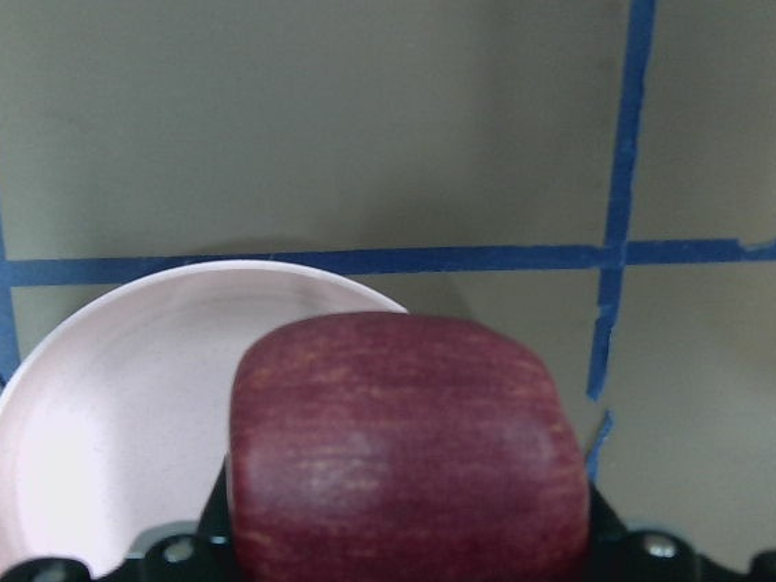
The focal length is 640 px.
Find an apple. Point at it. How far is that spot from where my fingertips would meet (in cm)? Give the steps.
Where the fingertips would meet: pixel (398, 483), depth ≈ 15.9 cm
Apple: pixel (409, 481), depth ≈ 10.6 cm
Forward = object depth - fingertip depth = 10.6 - 15.9 = -5.3 cm
Right of the fingertips ≈ -0.2 cm
Down from the fingertips ≈ -1.3 cm
Straight-line distance = √(forward² + right² + down²) = √((-5.3)² + (-0.2)² + (-1.3)²) = 5.5 cm
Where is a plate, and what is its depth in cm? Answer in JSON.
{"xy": [103, 445], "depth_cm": 25.6}
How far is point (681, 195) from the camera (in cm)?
25.8
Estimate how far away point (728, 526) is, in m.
0.31
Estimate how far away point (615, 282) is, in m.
0.27
